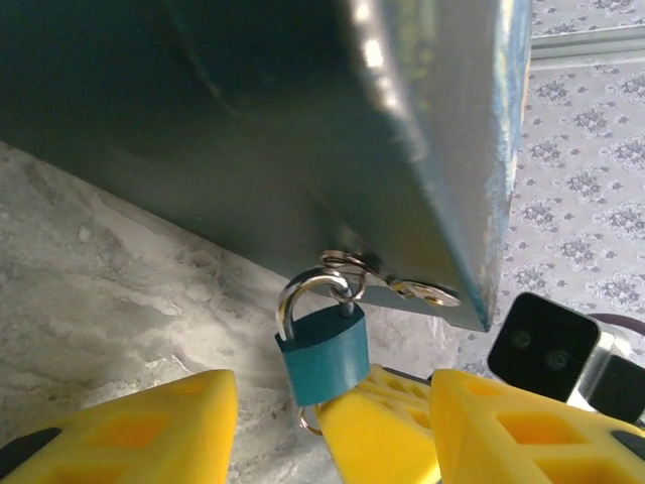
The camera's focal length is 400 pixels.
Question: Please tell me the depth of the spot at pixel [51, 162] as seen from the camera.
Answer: Close to 75 mm.

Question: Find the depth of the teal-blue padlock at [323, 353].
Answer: Maybe 97 mm.

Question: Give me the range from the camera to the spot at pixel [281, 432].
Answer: It's 172 mm away.

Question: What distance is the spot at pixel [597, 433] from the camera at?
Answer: Estimated at 62 mm.

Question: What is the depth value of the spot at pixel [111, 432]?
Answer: Estimated at 68 mm.

